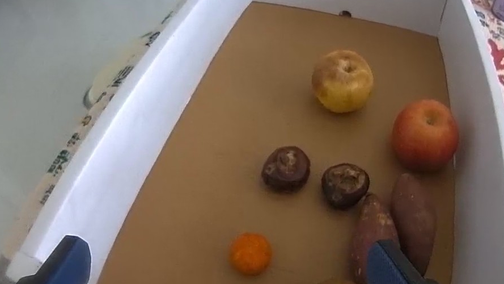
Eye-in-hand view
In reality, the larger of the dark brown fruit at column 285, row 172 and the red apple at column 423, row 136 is the red apple.
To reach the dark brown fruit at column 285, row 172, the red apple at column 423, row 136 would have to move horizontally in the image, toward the left.
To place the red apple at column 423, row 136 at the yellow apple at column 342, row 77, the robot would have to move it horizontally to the left in the image.
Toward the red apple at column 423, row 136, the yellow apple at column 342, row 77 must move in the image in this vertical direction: down.
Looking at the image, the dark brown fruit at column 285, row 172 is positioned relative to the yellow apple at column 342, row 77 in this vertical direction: down.
